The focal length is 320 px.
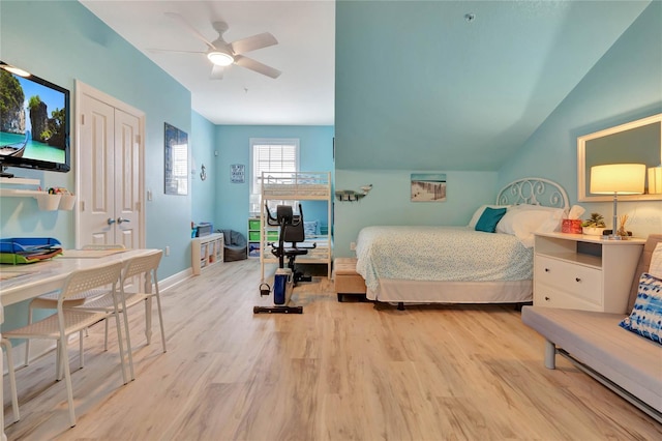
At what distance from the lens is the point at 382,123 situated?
12.7 ft

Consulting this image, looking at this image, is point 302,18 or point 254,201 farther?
point 254,201

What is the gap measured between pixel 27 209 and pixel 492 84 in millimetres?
4084

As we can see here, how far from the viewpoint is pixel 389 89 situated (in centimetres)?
343

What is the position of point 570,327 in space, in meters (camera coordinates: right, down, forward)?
(1.32, 0.59, 1.79)

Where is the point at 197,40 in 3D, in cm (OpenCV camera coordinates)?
(-133, -178, 321)

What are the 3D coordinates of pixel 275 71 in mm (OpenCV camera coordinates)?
(-529, -1419, 3107)

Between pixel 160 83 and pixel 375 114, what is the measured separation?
101 inches

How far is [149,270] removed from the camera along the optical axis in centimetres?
221

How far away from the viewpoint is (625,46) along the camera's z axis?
2.66 metres

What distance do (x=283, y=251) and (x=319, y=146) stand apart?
316cm

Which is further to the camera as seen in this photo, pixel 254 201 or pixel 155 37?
pixel 254 201

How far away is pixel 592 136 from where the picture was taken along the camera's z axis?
2.87 meters

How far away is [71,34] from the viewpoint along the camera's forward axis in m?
2.58

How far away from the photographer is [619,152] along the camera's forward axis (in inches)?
103

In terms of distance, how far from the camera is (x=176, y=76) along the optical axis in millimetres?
4066

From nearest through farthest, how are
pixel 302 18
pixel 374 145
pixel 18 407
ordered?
pixel 18 407, pixel 302 18, pixel 374 145

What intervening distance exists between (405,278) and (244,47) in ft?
8.36

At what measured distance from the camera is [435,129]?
3.94 m

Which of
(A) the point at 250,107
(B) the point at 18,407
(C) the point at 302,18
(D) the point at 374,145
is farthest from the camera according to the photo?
(A) the point at 250,107

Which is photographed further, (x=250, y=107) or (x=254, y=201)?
(x=254, y=201)

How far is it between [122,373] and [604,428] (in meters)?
2.50

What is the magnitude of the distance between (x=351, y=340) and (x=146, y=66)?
3.56m
